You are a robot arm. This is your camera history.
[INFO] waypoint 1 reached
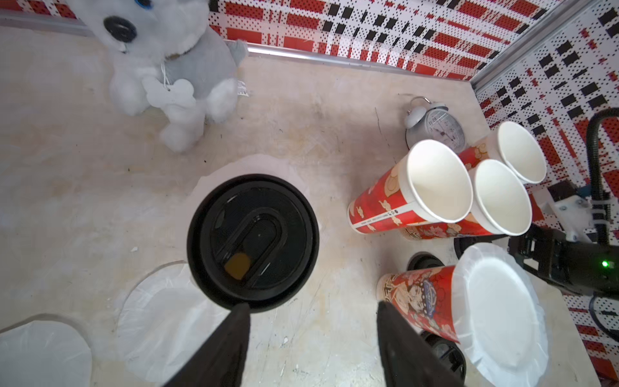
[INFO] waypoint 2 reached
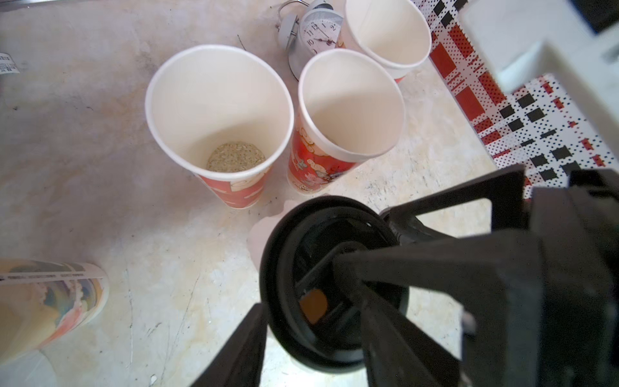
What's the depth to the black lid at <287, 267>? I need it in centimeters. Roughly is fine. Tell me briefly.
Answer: The black lid at <287, 267> sits about 10 centimetres away.
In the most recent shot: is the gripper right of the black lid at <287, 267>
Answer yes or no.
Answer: yes
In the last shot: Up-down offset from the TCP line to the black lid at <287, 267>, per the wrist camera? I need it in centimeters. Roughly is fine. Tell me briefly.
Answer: That's 1 centimetre up, gripper frame.
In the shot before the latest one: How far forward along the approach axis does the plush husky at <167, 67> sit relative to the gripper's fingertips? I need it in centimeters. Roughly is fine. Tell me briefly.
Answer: Approx. 21 centimetres.
